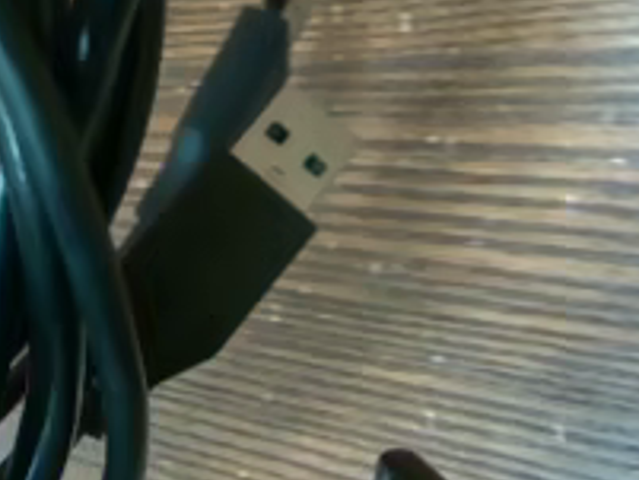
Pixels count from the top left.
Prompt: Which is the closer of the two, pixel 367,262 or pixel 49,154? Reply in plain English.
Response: Between pixel 49,154 and pixel 367,262, the nearer to the camera turns out to be pixel 49,154.

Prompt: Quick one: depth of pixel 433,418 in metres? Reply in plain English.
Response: In camera coordinates, pixel 433,418 has a depth of 0.188 m.

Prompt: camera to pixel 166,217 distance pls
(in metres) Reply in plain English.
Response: Looking through the camera, pixel 166,217 is about 0.144 m away.

